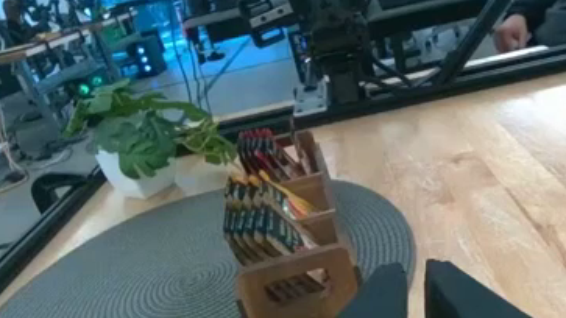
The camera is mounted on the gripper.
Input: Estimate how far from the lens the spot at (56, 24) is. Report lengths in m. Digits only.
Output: 4.137
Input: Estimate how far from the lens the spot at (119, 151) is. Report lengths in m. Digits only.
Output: 0.586
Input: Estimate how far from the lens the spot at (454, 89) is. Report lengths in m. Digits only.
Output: 0.716
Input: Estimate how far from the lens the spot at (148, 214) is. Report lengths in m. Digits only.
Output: 0.609
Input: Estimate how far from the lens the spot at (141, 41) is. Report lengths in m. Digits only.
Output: 4.308
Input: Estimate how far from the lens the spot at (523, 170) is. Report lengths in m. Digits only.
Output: 0.456
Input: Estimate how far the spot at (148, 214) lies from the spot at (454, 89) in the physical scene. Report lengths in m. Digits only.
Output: 0.448
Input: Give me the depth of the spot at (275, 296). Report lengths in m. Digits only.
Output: 0.321
